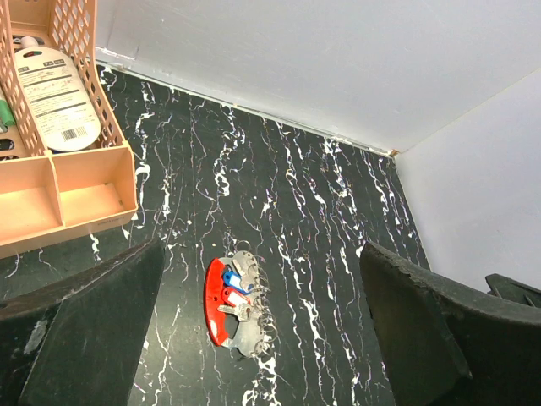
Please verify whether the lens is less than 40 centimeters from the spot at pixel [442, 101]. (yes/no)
No
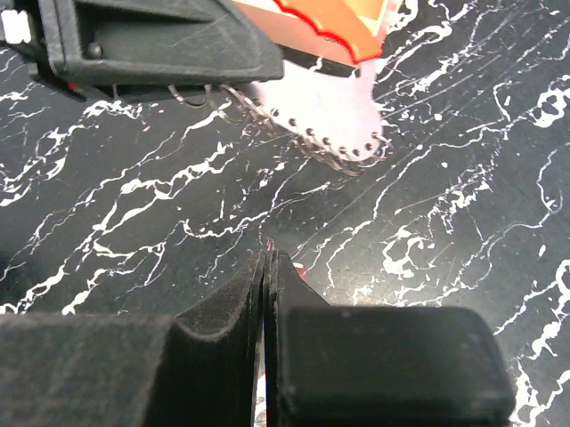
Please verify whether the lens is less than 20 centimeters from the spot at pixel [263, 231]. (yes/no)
No
